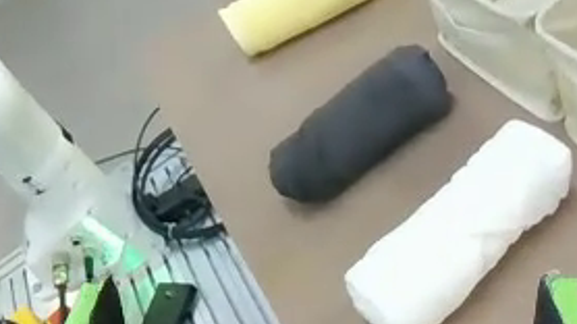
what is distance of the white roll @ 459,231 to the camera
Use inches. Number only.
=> 24
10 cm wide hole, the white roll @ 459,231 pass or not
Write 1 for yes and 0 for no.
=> 1
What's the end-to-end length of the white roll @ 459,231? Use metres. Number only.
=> 0.22
